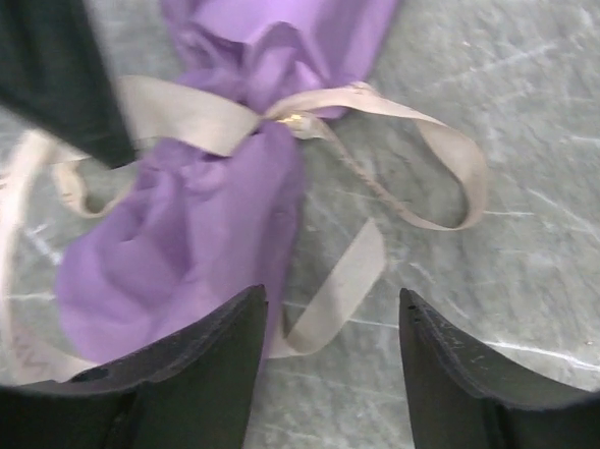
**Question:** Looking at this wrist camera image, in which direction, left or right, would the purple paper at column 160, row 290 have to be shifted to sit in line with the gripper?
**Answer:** right

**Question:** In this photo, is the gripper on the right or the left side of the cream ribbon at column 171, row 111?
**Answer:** right

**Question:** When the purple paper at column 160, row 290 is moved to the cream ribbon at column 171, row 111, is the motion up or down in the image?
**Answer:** up

